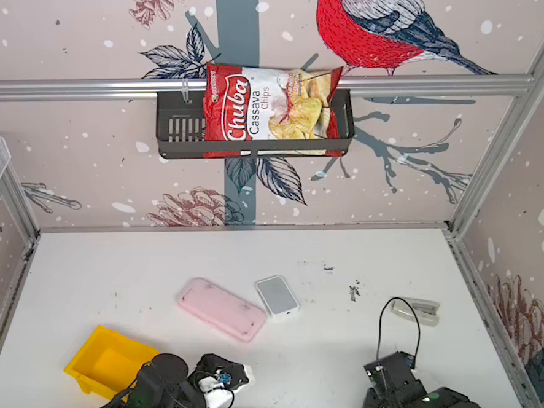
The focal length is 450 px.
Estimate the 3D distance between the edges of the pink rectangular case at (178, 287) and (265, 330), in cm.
22.9
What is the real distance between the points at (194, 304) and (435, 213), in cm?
72.3
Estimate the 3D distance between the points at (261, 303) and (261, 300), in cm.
0.8
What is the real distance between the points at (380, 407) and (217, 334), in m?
0.38
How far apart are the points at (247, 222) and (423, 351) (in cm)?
55.9
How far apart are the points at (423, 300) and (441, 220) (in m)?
0.33
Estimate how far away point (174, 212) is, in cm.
124.1
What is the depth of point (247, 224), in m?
1.27
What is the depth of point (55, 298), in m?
1.10
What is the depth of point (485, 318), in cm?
107.2
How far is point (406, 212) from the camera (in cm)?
124.6
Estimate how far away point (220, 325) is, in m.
1.01
